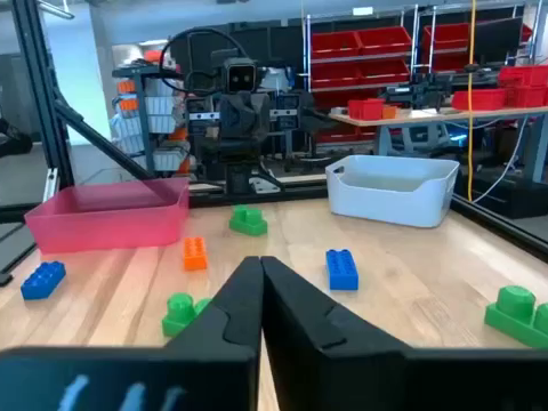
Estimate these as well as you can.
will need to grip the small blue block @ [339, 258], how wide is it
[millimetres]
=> around 32 mm
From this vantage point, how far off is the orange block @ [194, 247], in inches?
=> around 21 in
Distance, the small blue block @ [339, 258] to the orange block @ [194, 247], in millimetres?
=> around 198 mm
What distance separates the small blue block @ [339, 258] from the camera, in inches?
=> around 18 in
